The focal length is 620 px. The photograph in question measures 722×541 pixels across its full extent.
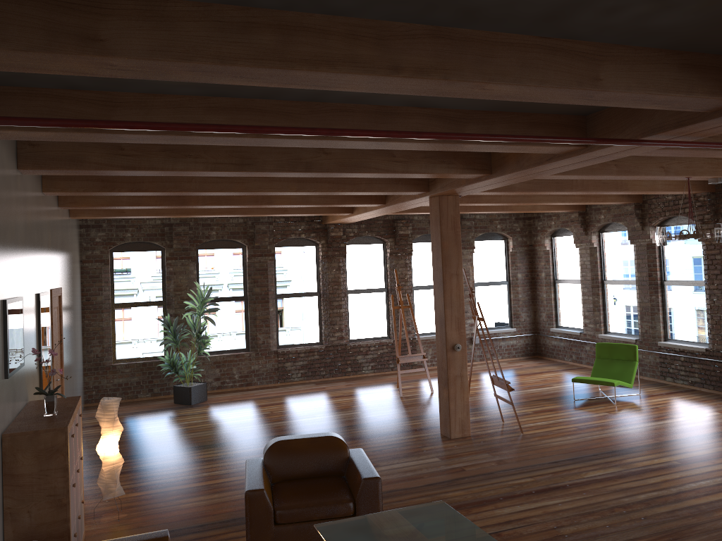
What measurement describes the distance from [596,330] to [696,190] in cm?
378

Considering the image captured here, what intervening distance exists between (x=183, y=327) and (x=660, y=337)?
822cm

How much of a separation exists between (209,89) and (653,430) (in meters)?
6.90

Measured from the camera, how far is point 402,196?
873cm

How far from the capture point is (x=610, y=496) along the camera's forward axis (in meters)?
5.76

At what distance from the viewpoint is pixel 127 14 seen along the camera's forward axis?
2.57m

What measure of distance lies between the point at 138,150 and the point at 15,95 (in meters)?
1.63

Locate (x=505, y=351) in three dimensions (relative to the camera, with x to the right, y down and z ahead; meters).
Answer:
(3.17, 2.43, 13.75)

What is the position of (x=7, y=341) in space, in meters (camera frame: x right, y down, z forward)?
(-2.46, 0.69, 4.34)

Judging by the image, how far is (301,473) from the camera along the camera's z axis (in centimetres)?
536

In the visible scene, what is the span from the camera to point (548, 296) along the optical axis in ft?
44.8

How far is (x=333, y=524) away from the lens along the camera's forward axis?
4049 mm

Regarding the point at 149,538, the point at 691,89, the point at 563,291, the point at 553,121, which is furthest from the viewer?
the point at 563,291

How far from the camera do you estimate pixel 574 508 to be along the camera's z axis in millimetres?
5519

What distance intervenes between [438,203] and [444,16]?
16.7 ft

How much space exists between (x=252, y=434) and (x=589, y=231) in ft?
25.0

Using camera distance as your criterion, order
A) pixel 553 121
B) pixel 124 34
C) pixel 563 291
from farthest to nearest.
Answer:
1. pixel 563 291
2. pixel 553 121
3. pixel 124 34

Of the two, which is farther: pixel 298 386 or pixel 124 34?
pixel 298 386

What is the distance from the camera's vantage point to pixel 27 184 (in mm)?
5549

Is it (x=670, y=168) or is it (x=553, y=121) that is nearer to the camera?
(x=553, y=121)

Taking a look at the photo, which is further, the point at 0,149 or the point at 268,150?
the point at 268,150

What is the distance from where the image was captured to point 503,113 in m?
4.90

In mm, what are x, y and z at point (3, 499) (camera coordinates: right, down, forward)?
(-2371, 1711, 4147)
